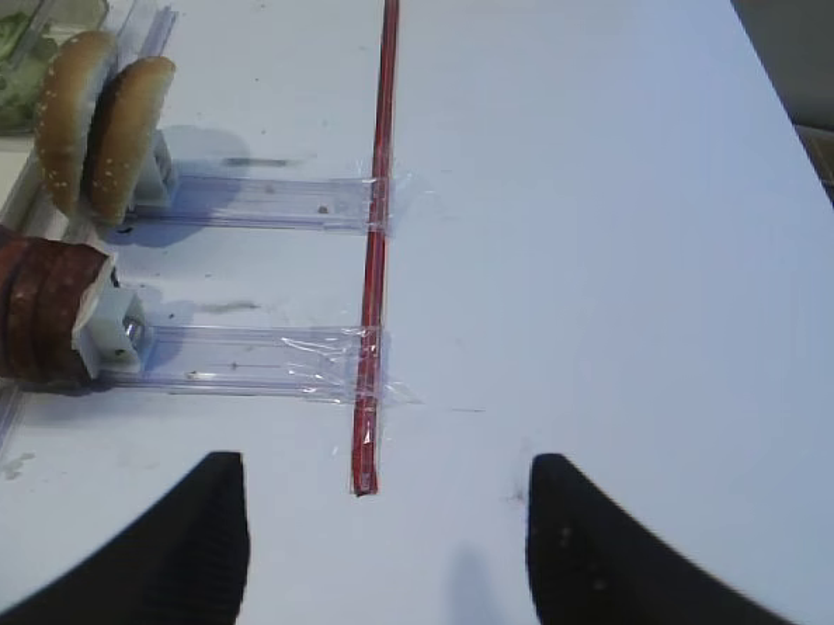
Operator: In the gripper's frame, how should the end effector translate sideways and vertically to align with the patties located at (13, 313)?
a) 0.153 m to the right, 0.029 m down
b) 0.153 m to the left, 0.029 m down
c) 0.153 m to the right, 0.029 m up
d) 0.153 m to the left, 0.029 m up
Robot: b)
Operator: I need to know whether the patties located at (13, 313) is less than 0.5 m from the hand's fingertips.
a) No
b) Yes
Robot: b)
